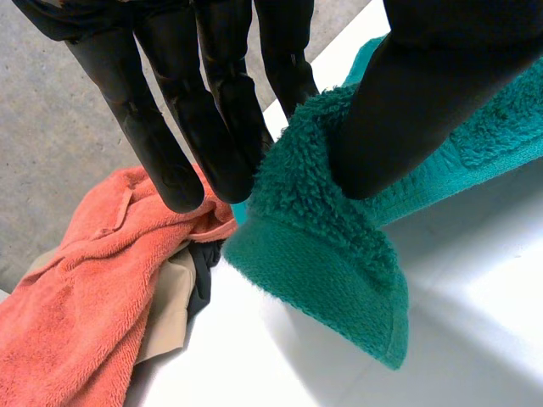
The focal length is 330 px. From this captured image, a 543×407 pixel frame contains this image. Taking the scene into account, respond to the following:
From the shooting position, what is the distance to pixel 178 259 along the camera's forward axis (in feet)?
1.091

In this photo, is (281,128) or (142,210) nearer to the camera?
(142,210)

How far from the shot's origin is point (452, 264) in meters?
0.183

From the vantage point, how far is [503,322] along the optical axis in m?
0.150

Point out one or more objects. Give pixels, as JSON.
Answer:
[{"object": "green towel", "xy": [323, 254]}]

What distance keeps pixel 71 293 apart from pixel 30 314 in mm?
38

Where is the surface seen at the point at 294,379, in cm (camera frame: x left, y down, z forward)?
(-1.4, 10.5, 20.0)

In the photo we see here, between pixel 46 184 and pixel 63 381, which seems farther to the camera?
pixel 46 184

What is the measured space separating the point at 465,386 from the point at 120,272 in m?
0.264

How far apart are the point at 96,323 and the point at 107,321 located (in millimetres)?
16

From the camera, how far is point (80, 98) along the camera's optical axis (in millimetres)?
553

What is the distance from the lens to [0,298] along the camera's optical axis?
1.775 ft

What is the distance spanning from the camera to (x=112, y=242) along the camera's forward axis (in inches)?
12.40

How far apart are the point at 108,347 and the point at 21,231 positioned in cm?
42.8

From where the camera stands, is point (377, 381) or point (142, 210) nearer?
point (377, 381)

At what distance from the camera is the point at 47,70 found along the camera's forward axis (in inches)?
20.73

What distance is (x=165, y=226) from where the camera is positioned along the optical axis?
0.318 meters

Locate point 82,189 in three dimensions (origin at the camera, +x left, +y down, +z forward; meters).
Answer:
(0.335, -0.030, 0.584)
